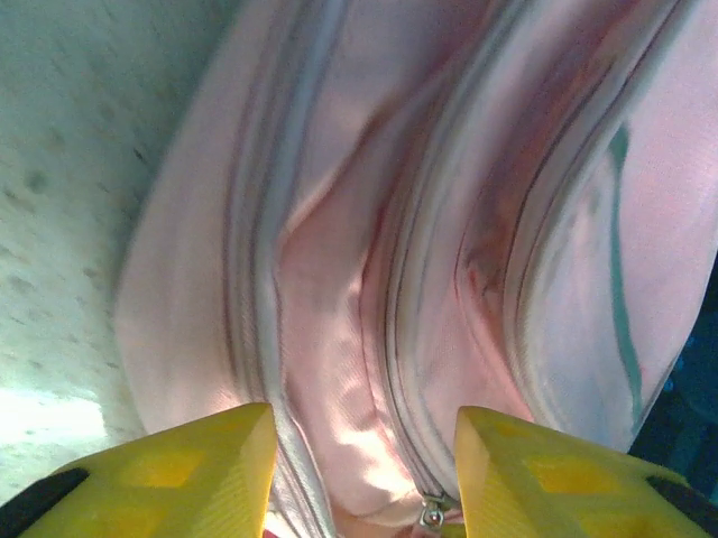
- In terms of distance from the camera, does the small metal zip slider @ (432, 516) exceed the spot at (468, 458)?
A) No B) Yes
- B
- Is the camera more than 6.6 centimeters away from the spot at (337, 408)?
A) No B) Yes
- B
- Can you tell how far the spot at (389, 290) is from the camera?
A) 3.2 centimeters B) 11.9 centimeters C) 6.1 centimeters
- B
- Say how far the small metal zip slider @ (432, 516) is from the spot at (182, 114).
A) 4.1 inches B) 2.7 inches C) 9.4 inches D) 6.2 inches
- D
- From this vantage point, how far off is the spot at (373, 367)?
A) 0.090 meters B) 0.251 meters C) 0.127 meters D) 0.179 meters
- C
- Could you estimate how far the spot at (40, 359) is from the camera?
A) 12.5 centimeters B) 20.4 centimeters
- A
